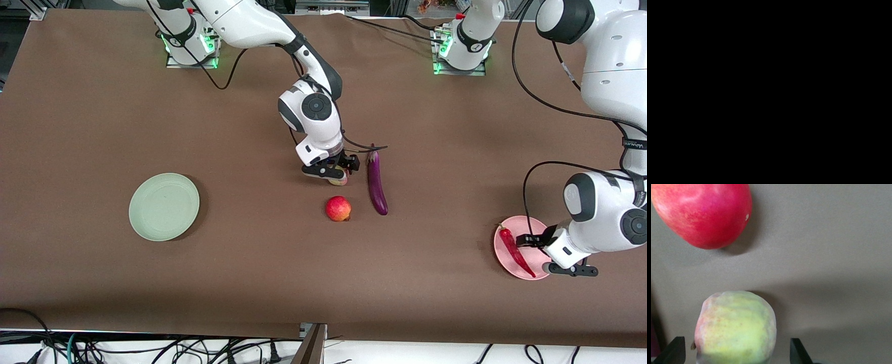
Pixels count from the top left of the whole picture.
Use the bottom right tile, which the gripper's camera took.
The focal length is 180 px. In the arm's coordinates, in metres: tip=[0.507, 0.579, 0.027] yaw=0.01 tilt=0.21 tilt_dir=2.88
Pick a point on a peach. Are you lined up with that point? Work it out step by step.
Peach: pixel (735, 336)
Spot straight below the gripper: (739, 341)
Gap right in the picture ≈ 0.006 m, ignoring height (the point only appears left of the landing spot because of the viewpoint)
Gap up in the picture ≈ 0.019 m
Picture right, in the arm's axes = (cos(yaw), sin(yaw)) = (cos(0.01), sin(0.01)) = (1.000, 0.010)
Picture up, in the arm's axes = (-sin(yaw), cos(yaw)) = (-0.010, 1.000)
Move = gap right × picture right + gap up × picture up = 0.006 × (1.000, 0.010) + 0.019 × (-0.010, 1.000) = (0.006, 0.019) m
Target = tip + move = (0.507, 0.579) + (0.006, 0.019) = (0.513, 0.598) m
Distance to move = √(0.006² + 0.019²) = 0.01992 m
Lined up (within 0.02 m)? 0.01992 < 0.02, so yes
